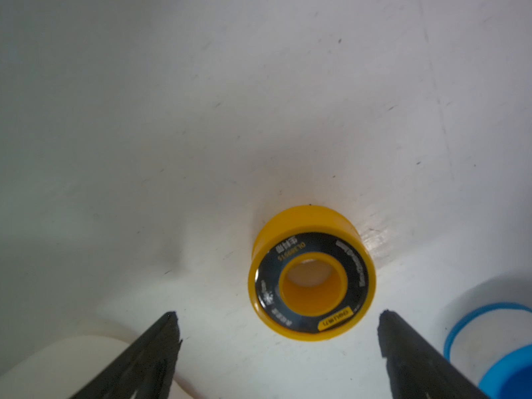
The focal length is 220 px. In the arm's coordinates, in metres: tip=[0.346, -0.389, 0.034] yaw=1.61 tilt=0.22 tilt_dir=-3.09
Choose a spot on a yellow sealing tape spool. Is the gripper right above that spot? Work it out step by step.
Yellow sealing tape spool: at (313, 275)
Going straight down, the gripper lands at: (286, 313)
Offset right in the image ≈ 0.012 m
Offset up in the image ≈ 0.012 m
Image right, in the arm's axes = (cos(yaw), sin(yaw)) = (cos(1.61), sin(1.61)) = (-0.039, 0.999)
Image up, in the arm's axes = (-sin(yaw), cos(yaw)) = (-0.999, -0.039)
Move = offset right · image right + offset up · image up = 0.012 · (-0.039, 0.999) + 0.012 · (-0.999, -0.039) = (-0.012, 0.012) m
New position = tip + move = (0.346, -0.389) + (-0.012, 0.012) = (0.334, -0.377) m
Distance to move = √((-0.012)² + 0.012²) = 0.017 m
Lined up (within 0.02 m)? 0.017 < 0.02, so yes
